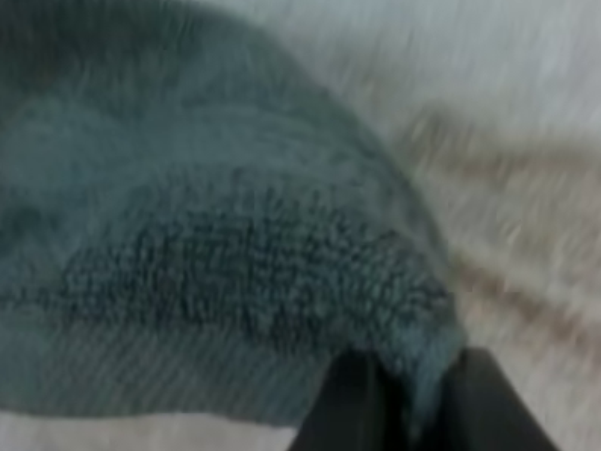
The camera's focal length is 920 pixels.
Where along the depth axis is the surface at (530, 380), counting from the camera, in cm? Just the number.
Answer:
37.3
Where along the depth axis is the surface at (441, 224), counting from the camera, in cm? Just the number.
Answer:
39.3
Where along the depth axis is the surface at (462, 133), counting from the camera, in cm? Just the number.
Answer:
39.5
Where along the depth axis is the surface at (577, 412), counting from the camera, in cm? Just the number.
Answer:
36.6
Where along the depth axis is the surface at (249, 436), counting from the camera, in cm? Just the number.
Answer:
39.7
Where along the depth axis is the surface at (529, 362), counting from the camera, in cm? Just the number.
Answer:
37.3
